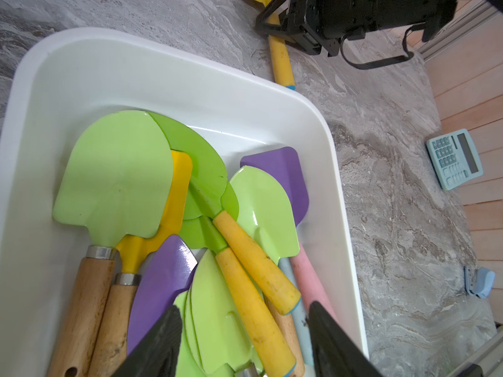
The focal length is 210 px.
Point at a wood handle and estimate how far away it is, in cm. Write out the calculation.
Location: (73, 351)
Edges: (65, 314), (99, 323)
Apparent size = √((99 − 65)² + (323 − 314)²) = 35 px
Physical size ≈ 2.2 cm
Distance = focal length × physical size / apparent size = 210 × 2.2 / 35 = 13.2 cm
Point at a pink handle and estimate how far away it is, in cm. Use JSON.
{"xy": [312, 289], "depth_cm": 20.0}
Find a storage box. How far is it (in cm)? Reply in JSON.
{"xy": [91, 72], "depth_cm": 14.6}
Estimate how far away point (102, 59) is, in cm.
14.3
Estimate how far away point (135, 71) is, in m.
0.159
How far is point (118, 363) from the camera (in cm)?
13.8
